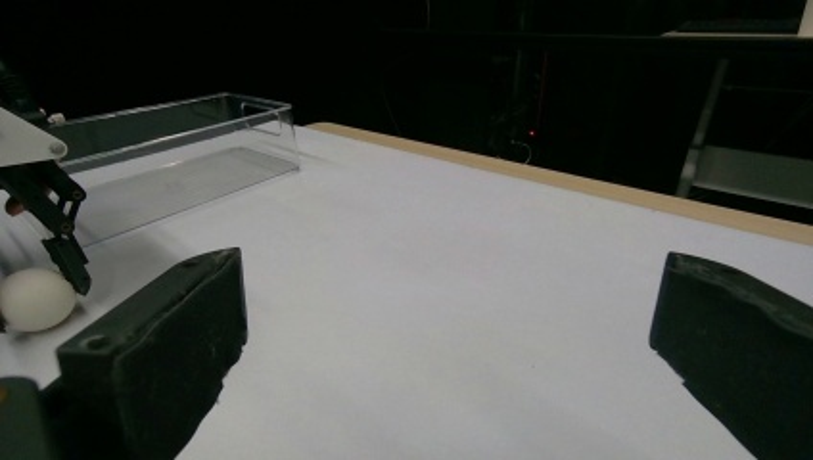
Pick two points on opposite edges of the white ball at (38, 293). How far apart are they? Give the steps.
Actual size: about 3.9 cm
Edges: (38, 269), (38, 330)
Apparent size = 330 - 269 = 61 px
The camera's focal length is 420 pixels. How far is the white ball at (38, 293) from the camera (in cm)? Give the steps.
Depth = focal length * actual size / apparent size = 420 * 3.9 / 61 = 26.9 cm
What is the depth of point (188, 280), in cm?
7.3
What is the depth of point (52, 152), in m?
0.252
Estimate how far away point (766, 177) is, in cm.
138.0
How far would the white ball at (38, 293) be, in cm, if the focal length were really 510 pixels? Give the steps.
Depth = focal length * actual size / apparent size = 510 * 3.9 / 61 = 32.6 cm
